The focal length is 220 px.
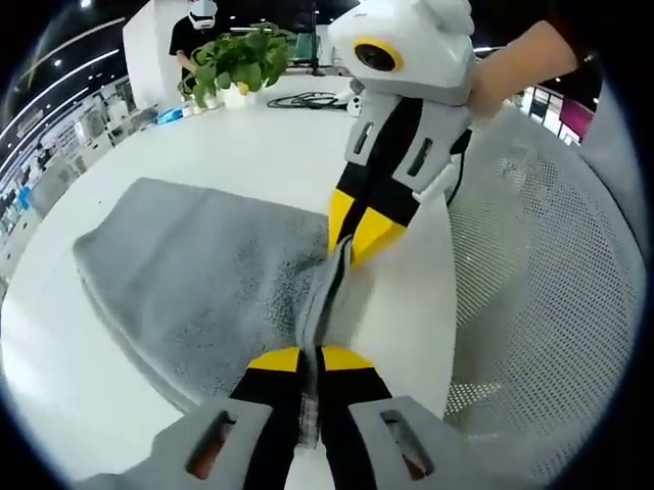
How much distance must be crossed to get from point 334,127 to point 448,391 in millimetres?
458

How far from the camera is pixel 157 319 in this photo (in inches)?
4.99

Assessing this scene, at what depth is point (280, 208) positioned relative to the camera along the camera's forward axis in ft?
0.667

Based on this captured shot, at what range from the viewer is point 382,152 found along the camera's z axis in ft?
0.454

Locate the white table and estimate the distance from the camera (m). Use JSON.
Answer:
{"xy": [255, 154], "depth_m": 0.312}

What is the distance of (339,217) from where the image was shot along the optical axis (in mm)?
151

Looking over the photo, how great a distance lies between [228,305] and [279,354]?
0.065 metres

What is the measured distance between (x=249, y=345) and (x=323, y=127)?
41.5 cm

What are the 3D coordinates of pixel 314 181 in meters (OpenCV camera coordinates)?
(-0.007, -0.083, 0.259)

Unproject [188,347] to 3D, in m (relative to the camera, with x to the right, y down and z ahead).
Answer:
(-0.090, 0.068, 0.117)

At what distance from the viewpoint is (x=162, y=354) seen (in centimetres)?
11.0

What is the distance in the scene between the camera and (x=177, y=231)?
0.183m

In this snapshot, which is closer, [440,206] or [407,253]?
[407,253]

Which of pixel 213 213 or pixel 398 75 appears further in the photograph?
pixel 213 213

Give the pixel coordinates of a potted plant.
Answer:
(238,61)

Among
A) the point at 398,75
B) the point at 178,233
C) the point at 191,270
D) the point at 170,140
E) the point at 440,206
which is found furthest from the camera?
the point at 170,140

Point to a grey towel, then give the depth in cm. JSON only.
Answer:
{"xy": [204, 276], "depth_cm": 15.5}

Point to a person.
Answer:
(194, 31)

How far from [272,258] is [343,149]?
0.240 m

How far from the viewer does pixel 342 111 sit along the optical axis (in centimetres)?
48.7

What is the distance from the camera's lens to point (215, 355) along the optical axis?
117 millimetres
